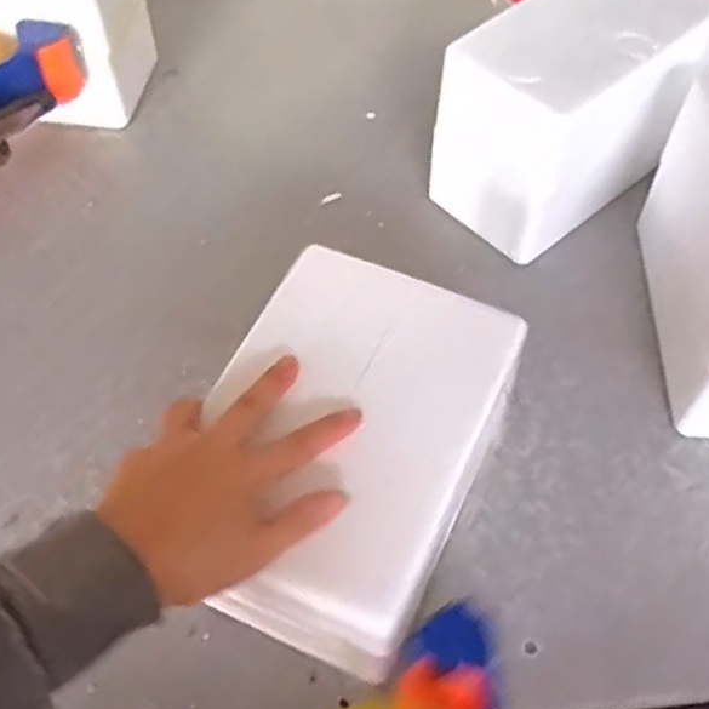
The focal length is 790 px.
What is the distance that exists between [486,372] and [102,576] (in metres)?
0.241

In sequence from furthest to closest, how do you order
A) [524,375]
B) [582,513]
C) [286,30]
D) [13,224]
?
[286,30], [13,224], [524,375], [582,513]

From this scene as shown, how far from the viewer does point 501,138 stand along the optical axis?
0.616 m

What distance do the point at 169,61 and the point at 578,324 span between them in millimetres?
511

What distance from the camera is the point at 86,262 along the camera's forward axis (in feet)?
2.260

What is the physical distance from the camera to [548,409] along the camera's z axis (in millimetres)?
596

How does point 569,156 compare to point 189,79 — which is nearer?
point 569,156

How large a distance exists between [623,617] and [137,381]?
0.394 meters

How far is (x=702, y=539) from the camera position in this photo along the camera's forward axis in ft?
1.764

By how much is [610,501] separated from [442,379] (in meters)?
0.174

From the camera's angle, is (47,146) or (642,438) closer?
(642,438)

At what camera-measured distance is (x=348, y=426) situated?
0.443 metres

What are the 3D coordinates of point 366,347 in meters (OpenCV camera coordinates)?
(0.007, -0.004, 0.482)

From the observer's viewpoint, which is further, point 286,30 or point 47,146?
point 286,30

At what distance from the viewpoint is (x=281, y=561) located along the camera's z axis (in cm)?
41.0

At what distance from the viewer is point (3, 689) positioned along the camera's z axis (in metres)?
0.301

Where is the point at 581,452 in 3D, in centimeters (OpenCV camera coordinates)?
(16.5, 7.2, 57.4)

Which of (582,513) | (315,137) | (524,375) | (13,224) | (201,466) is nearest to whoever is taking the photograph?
(201,466)

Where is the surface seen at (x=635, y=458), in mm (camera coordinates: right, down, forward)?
(204, 76, 569)

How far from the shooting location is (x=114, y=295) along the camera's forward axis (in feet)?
2.198

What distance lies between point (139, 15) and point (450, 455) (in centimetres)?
57.9

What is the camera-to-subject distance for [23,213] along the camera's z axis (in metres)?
0.706

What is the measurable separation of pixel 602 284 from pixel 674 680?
1.052 feet
